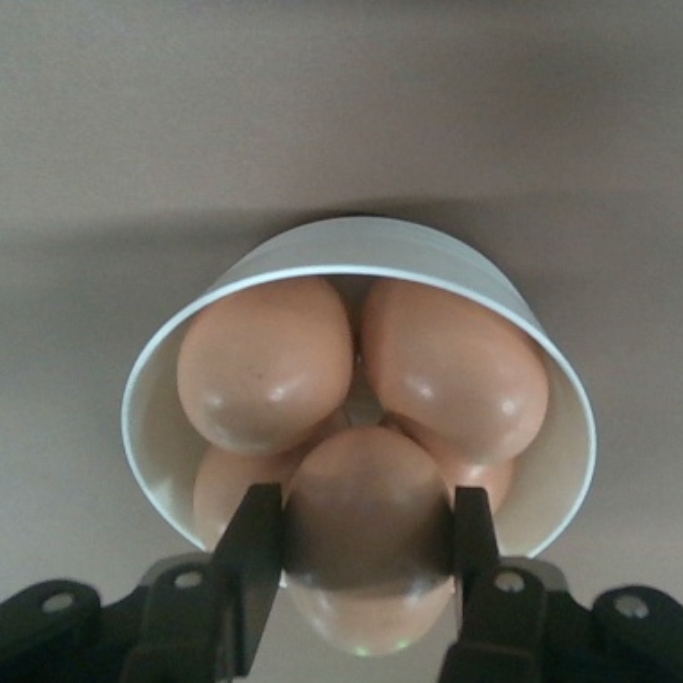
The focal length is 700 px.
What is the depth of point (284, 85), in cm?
17.0
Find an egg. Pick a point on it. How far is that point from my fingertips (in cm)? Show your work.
Where the fingertips would meet: pixel (371, 529), depth ≈ 16.4 cm
Egg: pixel (266, 354), depth ≈ 15.7 cm
Ahead = object depth − fingertip depth = 15.7 − 16.4 = -0.7 cm
Right of the fingertips ≈ -2.3 cm
Down from the fingertips ≈ -4.2 cm
Straight-line distance = √(ahead² + right² + down²) = √((-0.7)² + (-2.3)² + (-4.2)²) = 4.8 cm
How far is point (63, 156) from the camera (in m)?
0.18
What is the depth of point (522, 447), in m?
0.17
